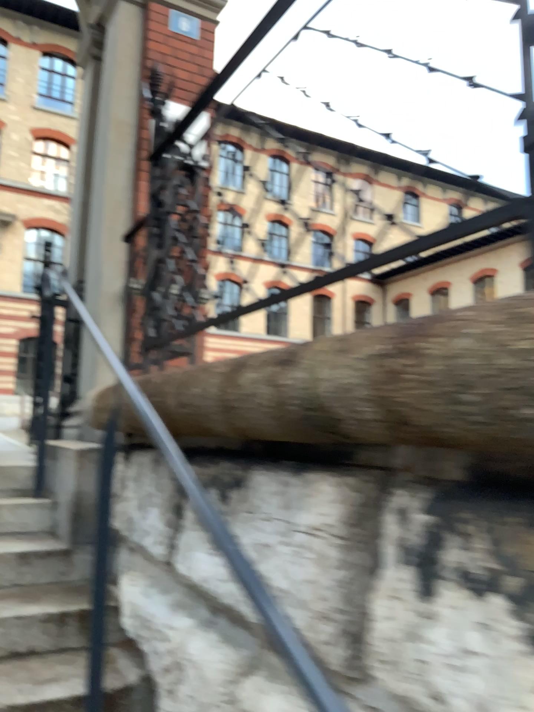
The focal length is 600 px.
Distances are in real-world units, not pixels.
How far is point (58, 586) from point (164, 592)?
63cm

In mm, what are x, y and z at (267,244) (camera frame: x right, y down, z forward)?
(3, -271, 1566)

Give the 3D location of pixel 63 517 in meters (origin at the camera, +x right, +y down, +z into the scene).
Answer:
(-0.85, 0.71, 2.51)

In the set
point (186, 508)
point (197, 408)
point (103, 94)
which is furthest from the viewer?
point (103, 94)

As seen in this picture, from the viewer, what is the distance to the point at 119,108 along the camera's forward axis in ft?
13.1

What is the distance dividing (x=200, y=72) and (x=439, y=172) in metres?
3.56

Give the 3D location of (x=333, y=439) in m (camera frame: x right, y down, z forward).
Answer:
(0.11, 0.15, 1.01)

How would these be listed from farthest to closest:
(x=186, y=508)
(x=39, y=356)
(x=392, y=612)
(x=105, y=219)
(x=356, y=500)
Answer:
(x=105, y=219) → (x=39, y=356) → (x=186, y=508) → (x=356, y=500) → (x=392, y=612)

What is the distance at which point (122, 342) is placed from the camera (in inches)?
143

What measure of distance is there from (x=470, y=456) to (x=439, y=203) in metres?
0.44

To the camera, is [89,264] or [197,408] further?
[89,264]

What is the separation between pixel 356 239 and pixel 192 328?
88 centimetres

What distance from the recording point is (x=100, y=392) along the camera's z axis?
1822 millimetres

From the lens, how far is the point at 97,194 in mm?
4113

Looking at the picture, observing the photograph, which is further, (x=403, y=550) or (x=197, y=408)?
(x=197, y=408)

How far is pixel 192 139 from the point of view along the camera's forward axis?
85.5 inches

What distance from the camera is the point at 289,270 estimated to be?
146 cm

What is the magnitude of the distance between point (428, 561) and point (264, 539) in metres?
0.46

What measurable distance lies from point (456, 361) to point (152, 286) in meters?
1.89

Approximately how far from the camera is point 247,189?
169 cm

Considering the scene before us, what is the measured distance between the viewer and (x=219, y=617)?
1464 mm

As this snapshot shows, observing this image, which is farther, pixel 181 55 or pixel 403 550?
pixel 181 55

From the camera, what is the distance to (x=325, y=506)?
3.59 feet
